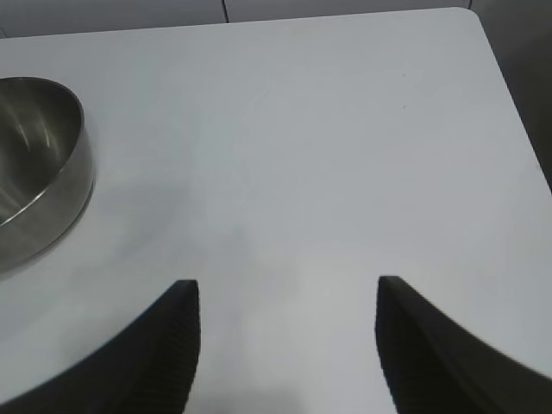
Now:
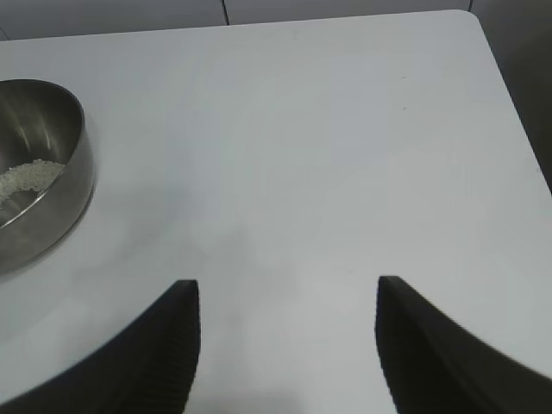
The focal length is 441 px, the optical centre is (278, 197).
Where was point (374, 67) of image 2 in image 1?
[374, 66]
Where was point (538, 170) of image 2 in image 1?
[539, 168]
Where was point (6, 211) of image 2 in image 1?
[6, 209]
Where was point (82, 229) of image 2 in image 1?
[81, 227]
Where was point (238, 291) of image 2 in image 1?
[238, 290]
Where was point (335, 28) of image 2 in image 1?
[336, 27]
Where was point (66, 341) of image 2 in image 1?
[66, 339]
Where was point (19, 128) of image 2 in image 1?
[18, 126]
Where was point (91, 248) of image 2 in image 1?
[91, 246]
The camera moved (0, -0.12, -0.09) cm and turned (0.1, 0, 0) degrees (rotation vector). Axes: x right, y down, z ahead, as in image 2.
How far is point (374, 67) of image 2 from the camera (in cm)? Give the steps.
In image 1: (374, 66)
Lens distortion: small
Corrected for the turn = (374, 66) rotated by (-0.1, 0, 0) degrees = (374, 67)
Parallax in x = 374 - 374 = 0 px, too small to triangulate
Depth: about 53.1 cm
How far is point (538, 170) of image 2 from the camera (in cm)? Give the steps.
In image 1: (539, 168)
Lens distortion: small
Corrected for the turn = (539, 168) rotated by (-0.1, 0, 0) degrees = (539, 169)
Parallax in x = 539 - 538 = 1 px, too small to triangulate
Depth: about 41.5 cm
